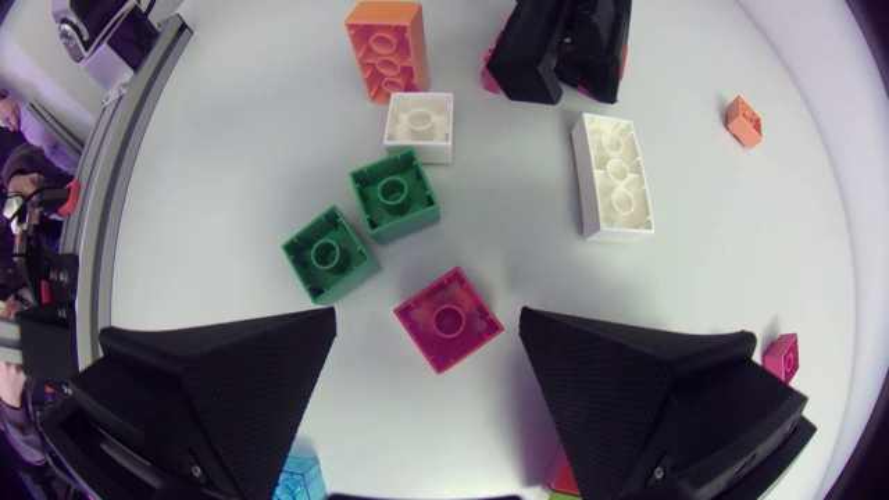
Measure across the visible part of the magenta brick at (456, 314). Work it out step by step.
Real span ~ 3.1 cm
Edges: (415, 343), (481, 297)
Apparent span = sqrt((481 - 415)**2 + (343 - 297)**2) = 80 px
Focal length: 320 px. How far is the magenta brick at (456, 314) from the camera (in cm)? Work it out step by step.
Depth = focal length * real span / apparent span = 320 * 3.1 / 80 = 12.4 cm
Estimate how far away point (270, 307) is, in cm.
14.5
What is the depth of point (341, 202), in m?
0.158
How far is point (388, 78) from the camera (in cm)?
15.1
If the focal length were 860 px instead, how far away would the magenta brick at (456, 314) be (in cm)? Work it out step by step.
Depth = focal length * real span / apparent span = 860 * 3.1 / 80 = 33.3 cm
